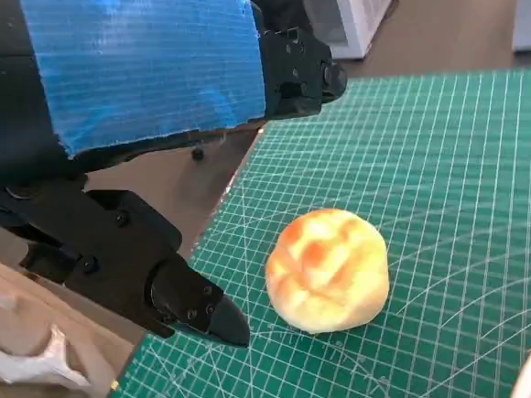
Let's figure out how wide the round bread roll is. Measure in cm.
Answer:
7.0
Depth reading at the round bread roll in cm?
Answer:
19.7
